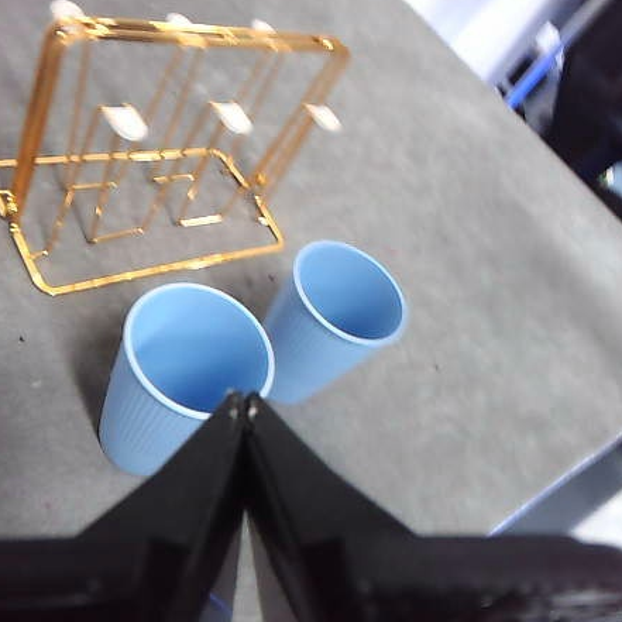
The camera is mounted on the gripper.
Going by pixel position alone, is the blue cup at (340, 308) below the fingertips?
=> No
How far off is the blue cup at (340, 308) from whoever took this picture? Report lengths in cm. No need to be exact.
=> 47 cm
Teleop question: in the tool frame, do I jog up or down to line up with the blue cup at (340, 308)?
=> Down
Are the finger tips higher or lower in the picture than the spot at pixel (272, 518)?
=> Higher
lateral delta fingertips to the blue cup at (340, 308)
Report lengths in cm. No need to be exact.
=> Right 7 cm
